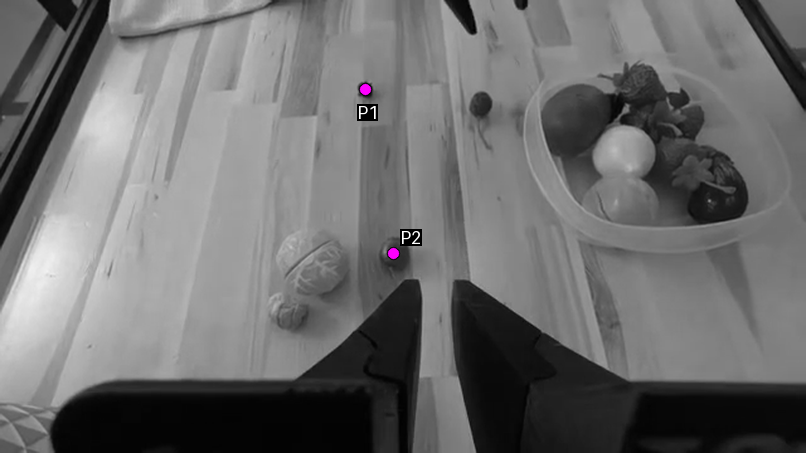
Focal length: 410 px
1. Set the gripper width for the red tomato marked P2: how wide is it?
~0.022 m.
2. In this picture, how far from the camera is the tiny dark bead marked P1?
~0.393 m.
